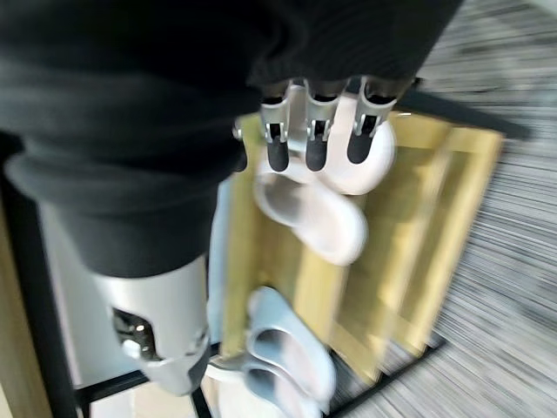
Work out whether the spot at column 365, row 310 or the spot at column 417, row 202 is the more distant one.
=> the spot at column 365, row 310
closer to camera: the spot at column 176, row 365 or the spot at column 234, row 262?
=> the spot at column 176, row 365
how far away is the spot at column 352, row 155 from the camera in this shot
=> approx. 0.190 meters
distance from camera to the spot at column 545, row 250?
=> approx. 0.528 meters
